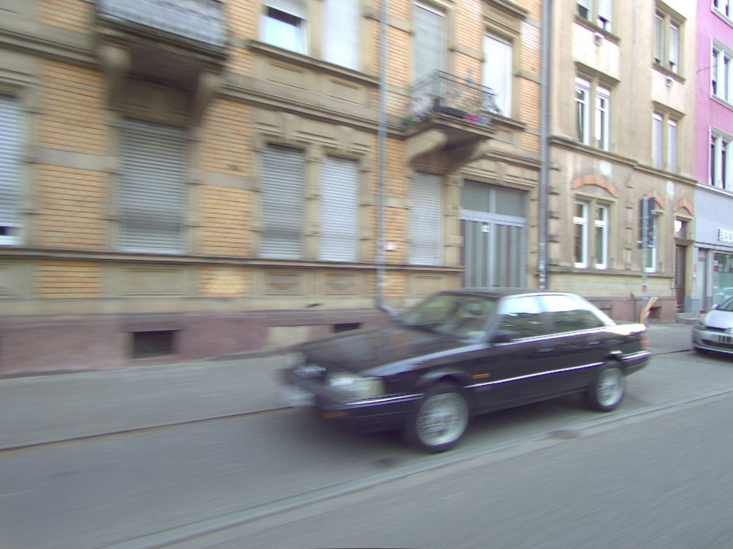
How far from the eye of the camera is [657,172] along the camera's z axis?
15.5 m

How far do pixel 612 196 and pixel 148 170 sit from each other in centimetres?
1282

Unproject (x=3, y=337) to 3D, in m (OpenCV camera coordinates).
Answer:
(-4.76, 0.80, 5.94)

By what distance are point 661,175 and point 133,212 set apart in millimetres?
16662

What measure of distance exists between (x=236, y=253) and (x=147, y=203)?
1.57 m

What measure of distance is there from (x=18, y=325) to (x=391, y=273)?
627 cm

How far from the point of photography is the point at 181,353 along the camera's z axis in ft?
23.5

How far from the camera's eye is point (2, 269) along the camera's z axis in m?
6.11

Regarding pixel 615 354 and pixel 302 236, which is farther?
pixel 302 236

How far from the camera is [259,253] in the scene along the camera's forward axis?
8172mm

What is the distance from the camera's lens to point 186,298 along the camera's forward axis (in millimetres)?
7298

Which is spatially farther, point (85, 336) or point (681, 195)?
point (681, 195)

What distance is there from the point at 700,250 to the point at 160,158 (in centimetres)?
1972

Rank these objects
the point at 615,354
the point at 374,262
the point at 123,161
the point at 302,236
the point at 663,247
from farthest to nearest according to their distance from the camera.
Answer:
the point at 663,247
the point at 374,262
the point at 302,236
the point at 123,161
the point at 615,354

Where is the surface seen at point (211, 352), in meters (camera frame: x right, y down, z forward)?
(-2.54, 1.24, 7.39)

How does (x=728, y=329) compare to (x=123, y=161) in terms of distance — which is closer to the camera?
(x=123, y=161)

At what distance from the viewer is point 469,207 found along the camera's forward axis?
436 inches

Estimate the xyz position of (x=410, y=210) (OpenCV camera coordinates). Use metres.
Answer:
(0.99, -1.39, 10.14)

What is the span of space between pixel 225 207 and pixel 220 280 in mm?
1211

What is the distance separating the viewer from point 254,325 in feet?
25.6

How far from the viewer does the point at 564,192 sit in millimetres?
12529

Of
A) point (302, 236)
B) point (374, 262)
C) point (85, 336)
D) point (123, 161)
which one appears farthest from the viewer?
point (374, 262)

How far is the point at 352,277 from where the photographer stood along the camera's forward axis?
904 cm
